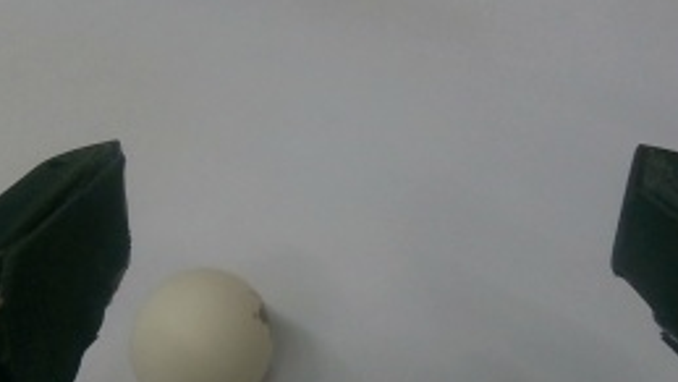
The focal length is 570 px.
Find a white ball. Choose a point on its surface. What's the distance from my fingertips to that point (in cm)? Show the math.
Where the fingertips would meet: at (357, 184), depth ~ 11.2 cm
White ball: at (200, 349), depth ~ 15.2 cm
Forward = object depth - fingertip depth = 15.2 - 11.2 = 4.0 cm
Right of the fingertips ~ -3.9 cm
Down from the fingertips ~ 4.7 cm
Straight-line distance = sqrt(forward**2 + right**2 + down**2) = sqrt(4.0**2 + (-3.9)**2 + 4.7**2) = 7.3 cm
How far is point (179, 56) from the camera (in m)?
0.32
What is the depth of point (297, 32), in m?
0.33
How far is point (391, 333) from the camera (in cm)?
18.8
